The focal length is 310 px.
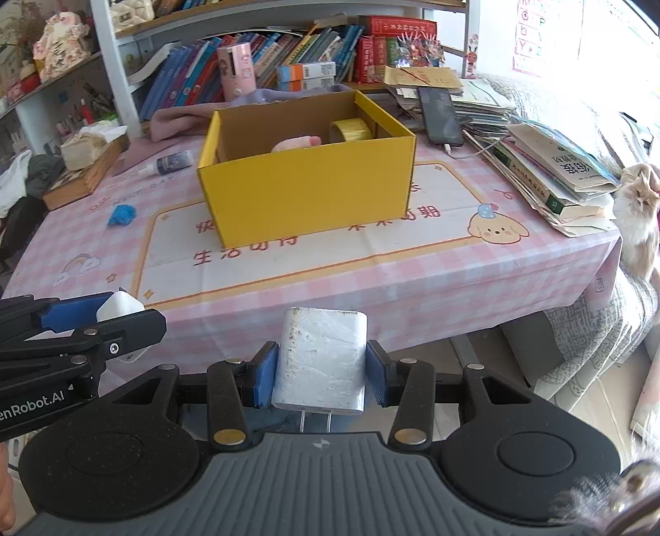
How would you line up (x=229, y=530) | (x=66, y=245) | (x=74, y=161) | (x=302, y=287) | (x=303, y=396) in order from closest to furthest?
(x=229, y=530) → (x=303, y=396) → (x=302, y=287) → (x=66, y=245) → (x=74, y=161)

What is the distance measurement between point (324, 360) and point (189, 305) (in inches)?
9.52

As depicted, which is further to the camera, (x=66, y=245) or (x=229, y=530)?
(x=66, y=245)

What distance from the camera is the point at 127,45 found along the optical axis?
22.32 inches

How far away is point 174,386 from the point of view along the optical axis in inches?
2.98

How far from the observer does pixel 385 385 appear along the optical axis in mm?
94

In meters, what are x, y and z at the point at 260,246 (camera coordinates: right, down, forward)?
(-0.073, -0.035, 0.373)

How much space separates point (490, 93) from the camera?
0.582 m

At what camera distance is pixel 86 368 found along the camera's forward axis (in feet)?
0.264

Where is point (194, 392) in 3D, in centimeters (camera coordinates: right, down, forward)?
(-3.8, 3.5, 8.3)

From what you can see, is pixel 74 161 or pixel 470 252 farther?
pixel 74 161

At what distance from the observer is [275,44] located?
63.6 cm

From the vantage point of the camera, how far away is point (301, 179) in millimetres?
322

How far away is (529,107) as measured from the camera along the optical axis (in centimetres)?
80.4

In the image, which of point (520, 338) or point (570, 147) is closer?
point (570, 147)

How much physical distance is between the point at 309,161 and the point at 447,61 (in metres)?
0.783

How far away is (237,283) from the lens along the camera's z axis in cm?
33.7

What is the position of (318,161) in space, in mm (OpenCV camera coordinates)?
(-1, -119, 308)

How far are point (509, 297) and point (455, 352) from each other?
72.8cm

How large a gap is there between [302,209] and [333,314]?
0.234 m

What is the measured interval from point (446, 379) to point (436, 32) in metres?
1.002

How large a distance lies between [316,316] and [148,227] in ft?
1.301

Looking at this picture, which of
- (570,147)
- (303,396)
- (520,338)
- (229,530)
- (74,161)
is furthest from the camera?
(520,338)
